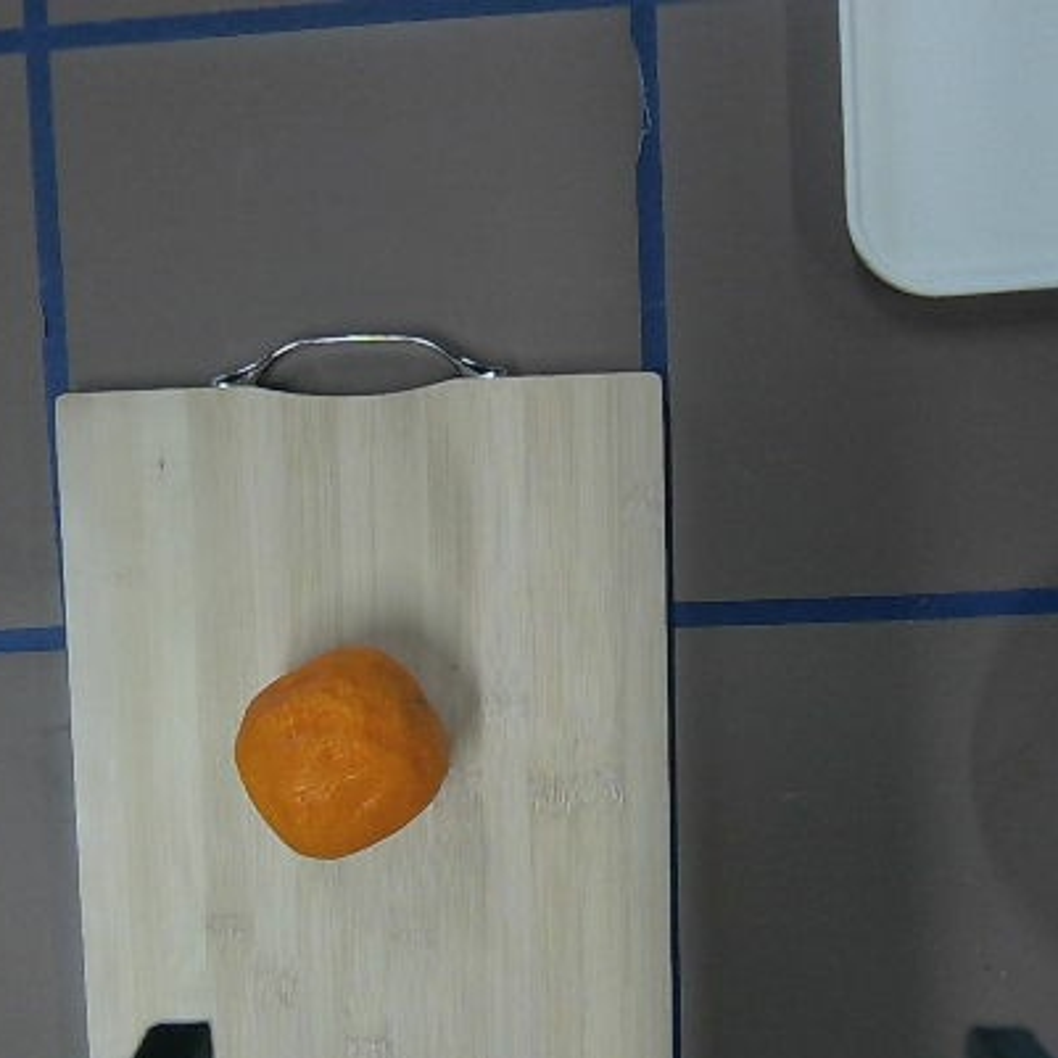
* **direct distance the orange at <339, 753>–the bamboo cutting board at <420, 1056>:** 16 cm
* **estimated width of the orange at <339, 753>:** 7 cm
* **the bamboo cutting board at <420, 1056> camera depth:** 50 cm
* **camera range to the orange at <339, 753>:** 42 cm
